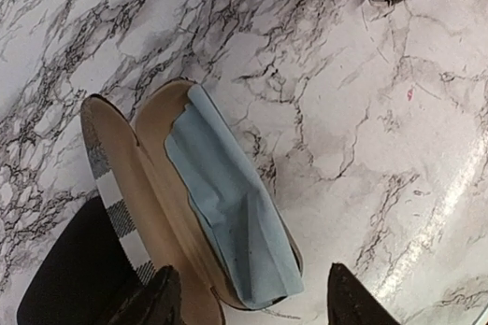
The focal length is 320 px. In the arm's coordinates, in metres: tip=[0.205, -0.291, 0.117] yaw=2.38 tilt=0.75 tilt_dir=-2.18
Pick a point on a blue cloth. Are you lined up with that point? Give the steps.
Blue cloth: pixel (232, 205)
Going straight down, the gripper lands at: (271, 255)
Gap right in the picture ≈ -0.027 m
Gap up in the picture ≈ 0.028 m
Picture right, in the arm's axes = (cos(yaw), sin(yaw)) = (cos(2.38), sin(2.38)) = (-0.724, 0.690)
Picture up, in the arm's axes = (-sin(yaw), cos(yaw)) = (-0.690, -0.724)
Move = gap right × picture right + gap up × picture up = -0.027 × (-0.724, 0.690) + 0.028 × (-0.690, -0.724) = (0.000, -0.039) m
New position = tip + move = (0.205, -0.291) + (0.000, -0.039) = (0.205, -0.330) m
Length of the move = √(0.000² + (-0.039)²) = 0.039 m
Lined up (within 0.02 m)? 0.039 ≥ 0.02, so no
